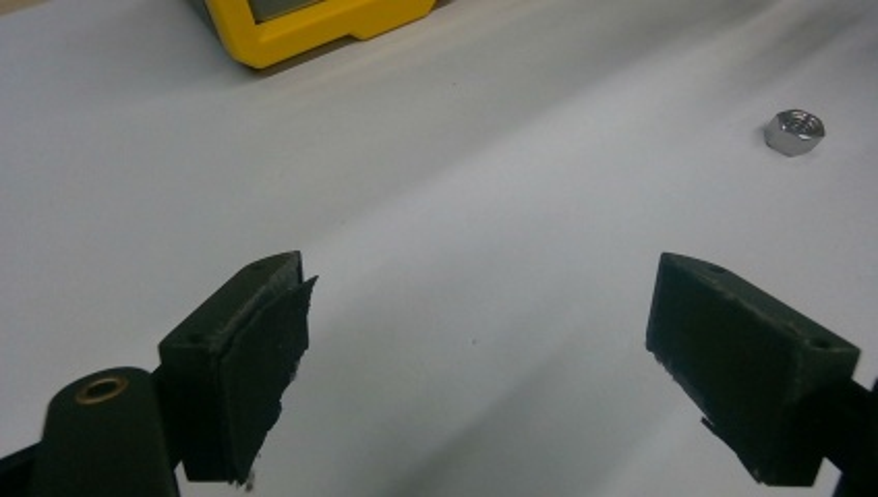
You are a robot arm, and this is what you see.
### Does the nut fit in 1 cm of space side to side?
no

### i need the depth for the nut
22.4 cm

